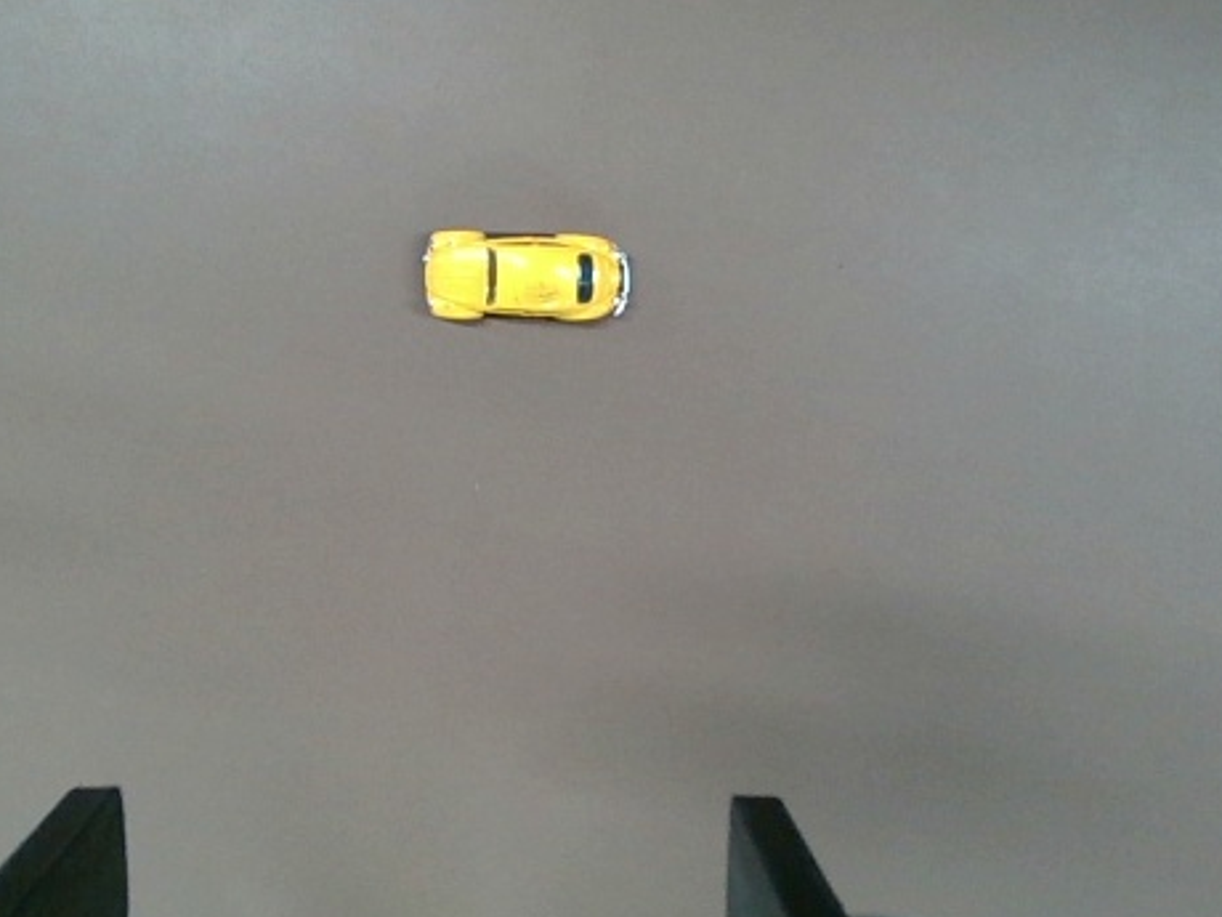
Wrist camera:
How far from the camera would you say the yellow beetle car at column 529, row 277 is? 0.538 meters.
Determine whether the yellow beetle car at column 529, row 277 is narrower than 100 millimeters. Yes.
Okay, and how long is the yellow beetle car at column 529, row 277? 0.108 meters.
